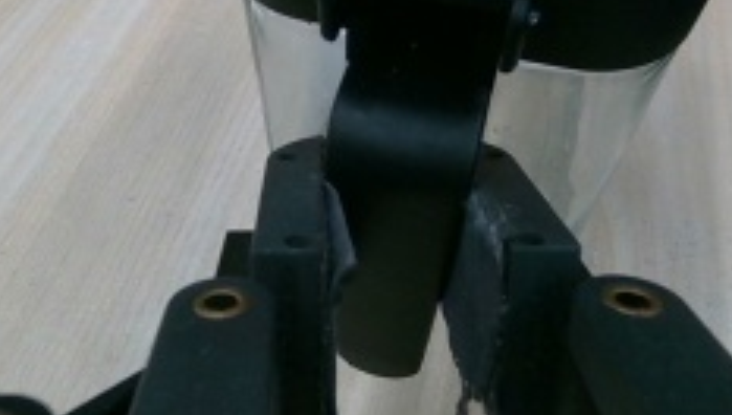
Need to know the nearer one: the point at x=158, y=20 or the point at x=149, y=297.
point at x=149, y=297
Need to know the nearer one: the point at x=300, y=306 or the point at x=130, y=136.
point at x=300, y=306
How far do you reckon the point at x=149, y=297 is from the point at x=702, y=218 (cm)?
13.1
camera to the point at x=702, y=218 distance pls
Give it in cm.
16.7
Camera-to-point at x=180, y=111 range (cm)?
18.2
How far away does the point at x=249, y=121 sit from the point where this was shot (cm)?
18.1
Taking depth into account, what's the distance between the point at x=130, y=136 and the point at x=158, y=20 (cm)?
4.4
